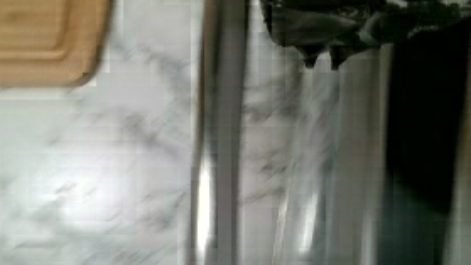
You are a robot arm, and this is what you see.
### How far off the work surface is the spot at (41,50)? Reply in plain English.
Its height is 0.7 in.

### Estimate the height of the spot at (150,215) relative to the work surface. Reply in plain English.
Its height is 0.0 in.

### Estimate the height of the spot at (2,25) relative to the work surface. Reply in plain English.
Its height is 0.8 in.

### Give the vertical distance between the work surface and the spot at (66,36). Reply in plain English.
Its height is 0.7 in.

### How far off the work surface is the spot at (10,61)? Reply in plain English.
It's 0.7 in up.

